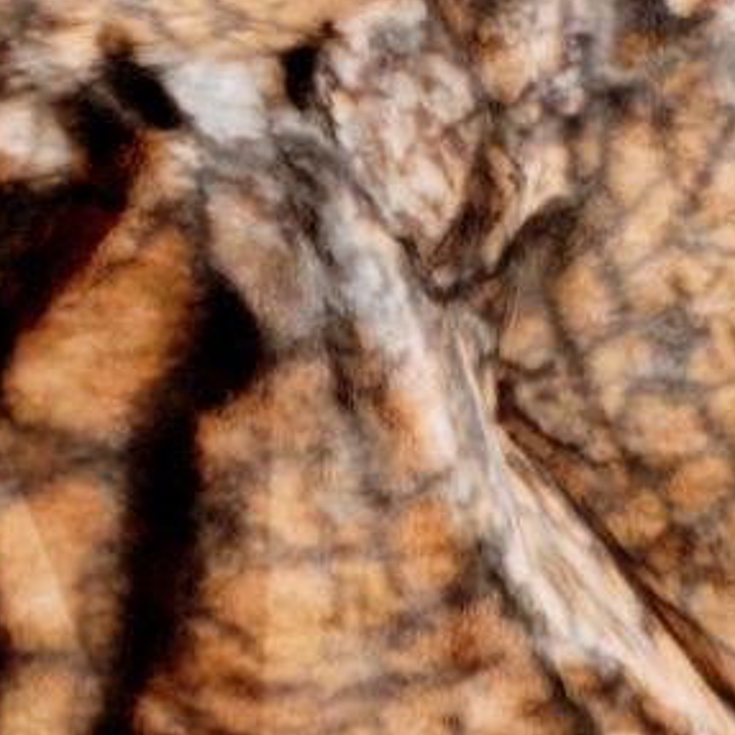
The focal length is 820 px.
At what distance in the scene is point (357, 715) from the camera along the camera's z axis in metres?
4.09

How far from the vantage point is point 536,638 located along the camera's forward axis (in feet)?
13.9

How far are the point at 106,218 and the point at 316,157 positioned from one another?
989 millimetres

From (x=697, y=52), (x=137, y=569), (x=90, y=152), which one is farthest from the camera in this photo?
(x=697, y=52)

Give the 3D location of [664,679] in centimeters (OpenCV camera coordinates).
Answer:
(159, 161, 472)

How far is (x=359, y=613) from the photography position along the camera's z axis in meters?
3.93

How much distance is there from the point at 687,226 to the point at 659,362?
0.86m

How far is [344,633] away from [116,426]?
4.53 ft

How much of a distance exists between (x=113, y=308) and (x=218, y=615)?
1.44 m

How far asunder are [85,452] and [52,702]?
121cm

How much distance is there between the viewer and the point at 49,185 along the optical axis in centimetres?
356

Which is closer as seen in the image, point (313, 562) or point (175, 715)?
point (313, 562)

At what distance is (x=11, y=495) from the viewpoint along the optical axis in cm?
394

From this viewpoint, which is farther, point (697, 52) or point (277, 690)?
point (697, 52)

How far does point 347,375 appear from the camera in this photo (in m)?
3.63

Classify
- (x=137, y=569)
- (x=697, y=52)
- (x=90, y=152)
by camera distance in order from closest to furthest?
1. (x=90, y=152)
2. (x=137, y=569)
3. (x=697, y=52)

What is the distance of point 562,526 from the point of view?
16.4ft

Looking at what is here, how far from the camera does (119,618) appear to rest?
4.02m

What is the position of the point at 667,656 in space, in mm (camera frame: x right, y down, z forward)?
(1645, 1528, 4809)

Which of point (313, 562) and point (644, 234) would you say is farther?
point (644, 234)

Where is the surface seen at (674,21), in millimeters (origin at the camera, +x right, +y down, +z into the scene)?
(1936, -2177, 4822)

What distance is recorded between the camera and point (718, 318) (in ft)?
16.4

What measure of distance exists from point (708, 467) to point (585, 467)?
73cm
